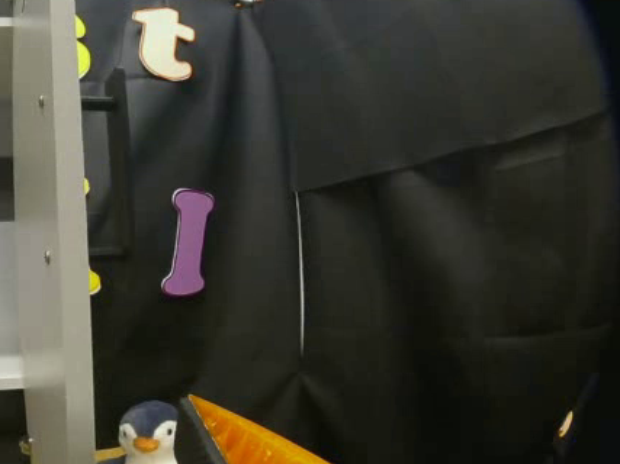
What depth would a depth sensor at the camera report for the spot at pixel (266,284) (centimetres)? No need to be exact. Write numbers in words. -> one hundred twenty-three centimetres
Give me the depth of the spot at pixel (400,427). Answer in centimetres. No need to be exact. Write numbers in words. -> one hundred four centimetres
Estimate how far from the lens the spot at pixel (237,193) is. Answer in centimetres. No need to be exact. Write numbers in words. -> one hundred eighteen centimetres
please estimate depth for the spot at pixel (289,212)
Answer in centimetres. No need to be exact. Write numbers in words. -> one hundred twenty-nine centimetres
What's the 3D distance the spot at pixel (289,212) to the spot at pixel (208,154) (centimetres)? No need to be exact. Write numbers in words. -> thirty-one centimetres
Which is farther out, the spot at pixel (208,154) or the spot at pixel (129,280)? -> the spot at pixel (208,154)
